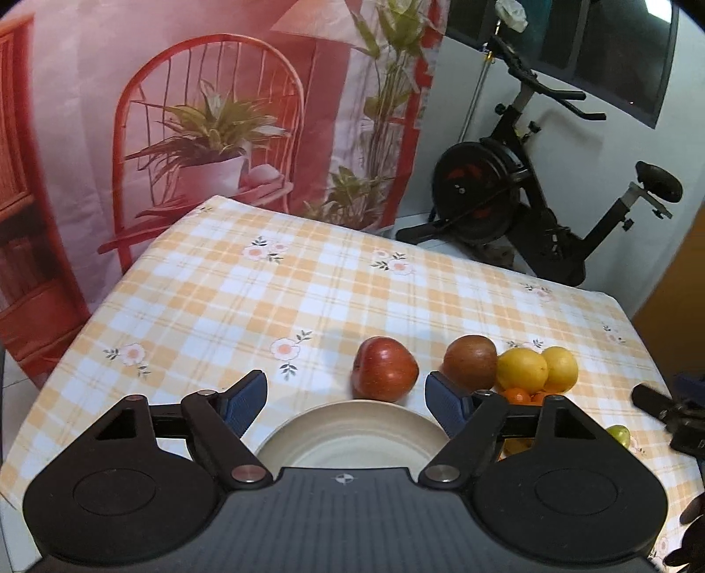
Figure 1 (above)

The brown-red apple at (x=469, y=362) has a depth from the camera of 305 millimeters.
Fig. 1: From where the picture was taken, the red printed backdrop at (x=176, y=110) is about 436 millimeters away.
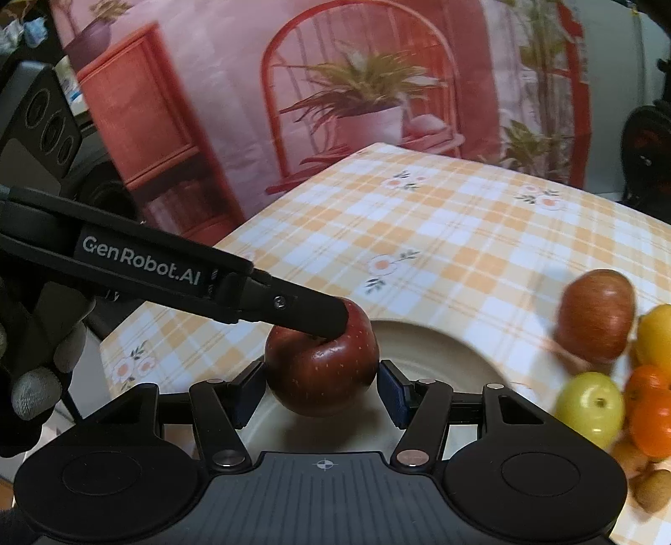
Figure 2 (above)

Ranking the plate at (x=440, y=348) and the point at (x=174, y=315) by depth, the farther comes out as the point at (x=174, y=315).
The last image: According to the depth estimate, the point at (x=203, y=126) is 510 millimeters from the camera.
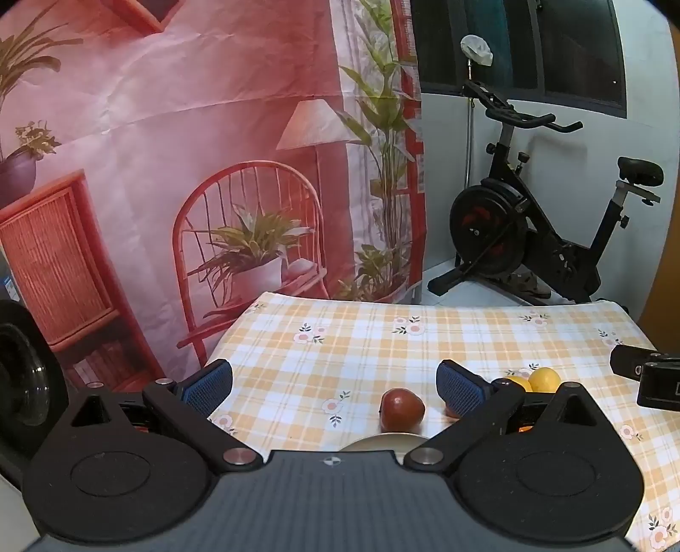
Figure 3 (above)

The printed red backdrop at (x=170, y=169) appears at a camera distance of 536 millimeters.
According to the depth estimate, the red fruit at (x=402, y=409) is 373 millimeters from the camera.
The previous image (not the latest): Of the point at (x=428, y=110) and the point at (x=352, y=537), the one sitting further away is the point at (x=428, y=110).
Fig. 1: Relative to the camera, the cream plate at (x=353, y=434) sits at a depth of 272 millimeters.
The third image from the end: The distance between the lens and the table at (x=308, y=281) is 432 millimeters.
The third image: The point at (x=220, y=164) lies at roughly 607 millimeters from the camera.
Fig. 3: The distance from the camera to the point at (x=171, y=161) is 531 millimeters.
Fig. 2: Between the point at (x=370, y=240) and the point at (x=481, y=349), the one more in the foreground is the point at (x=481, y=349).
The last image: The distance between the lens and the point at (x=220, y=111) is 557 millimeters.
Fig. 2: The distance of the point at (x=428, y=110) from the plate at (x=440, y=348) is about 585 millimeters.
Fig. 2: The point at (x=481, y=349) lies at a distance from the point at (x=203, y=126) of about 586 millimeters.
